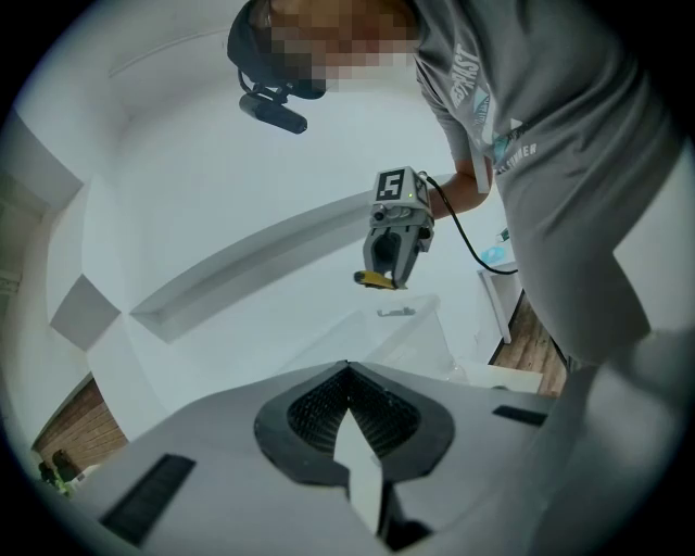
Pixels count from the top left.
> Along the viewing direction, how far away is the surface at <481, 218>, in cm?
114.1
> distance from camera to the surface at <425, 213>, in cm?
22.4
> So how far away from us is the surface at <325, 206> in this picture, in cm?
59.5
